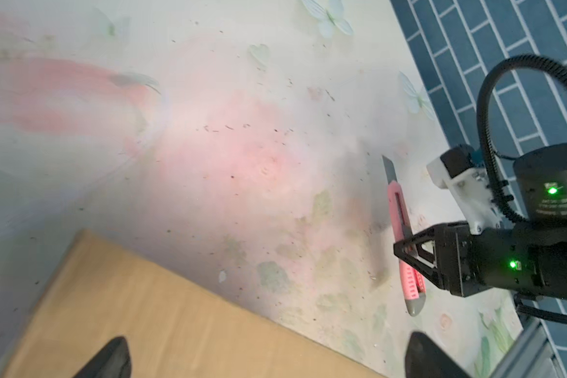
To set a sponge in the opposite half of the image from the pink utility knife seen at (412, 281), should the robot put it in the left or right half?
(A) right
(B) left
B
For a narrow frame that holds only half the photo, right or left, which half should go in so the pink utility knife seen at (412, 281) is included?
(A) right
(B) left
A
